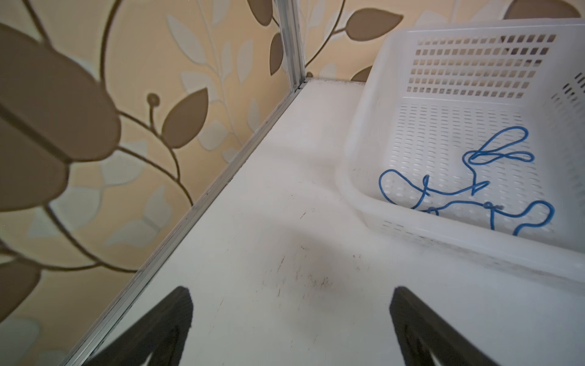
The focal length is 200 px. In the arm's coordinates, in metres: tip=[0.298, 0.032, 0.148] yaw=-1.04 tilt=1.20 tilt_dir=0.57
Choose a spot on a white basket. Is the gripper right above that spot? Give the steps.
White basket: pixel (458, 83)
Spot straight below the gripper: (309, 338)
Gap right in the image ~ 0.287 m
Gap up in the image ~ 0.333 m
Image right, in the arm's axes = (cos(yaw), sin(yaw)) = (cos(-1.04), sin(-1.04)) = (0.506, -0.862)
Image up, in the arm's axes = (-sin(yaw), cos(yaw)) = (0.862, 0.506)
Move = gap right * image right + gap up * image up = 0.287 * (0.506, -0.862) + 0.333 * (0.862, 0.506) = (0.432, -0.079) m
New position = tip + move = (0.298, 0.032) + (0.432, -0.079) = (0.730, -0.047) m
Distance to move = sqrt(0.432**2 + (-0.079)**2) = 0.439 m
Lined up (within 0.02 m)? 0.439 >= 0.02, so no
